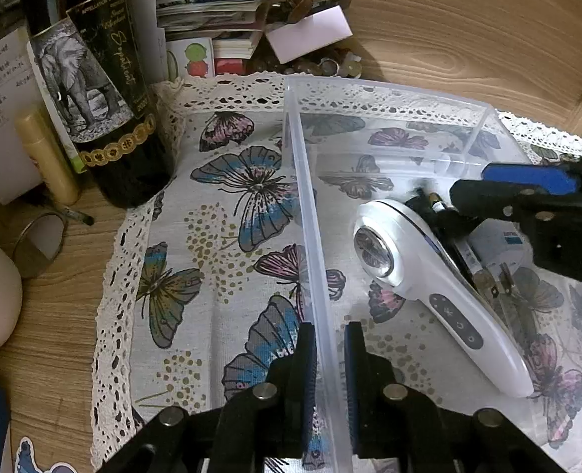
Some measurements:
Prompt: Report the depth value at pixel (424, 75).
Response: 32.6 cm or so.

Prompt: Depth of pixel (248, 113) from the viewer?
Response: Close to 24.5 cm.

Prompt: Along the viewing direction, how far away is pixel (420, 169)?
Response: The camera is 24.1 cm from pixel (420, 169).

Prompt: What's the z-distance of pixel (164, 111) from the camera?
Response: Maybe 22.9 cm.

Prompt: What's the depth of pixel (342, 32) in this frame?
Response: About 22.8 cm from the camera.

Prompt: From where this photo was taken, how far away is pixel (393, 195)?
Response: Its depth is about 22.4 cm.

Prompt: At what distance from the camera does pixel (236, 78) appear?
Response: It's roughly 22.5 cm from the lens.

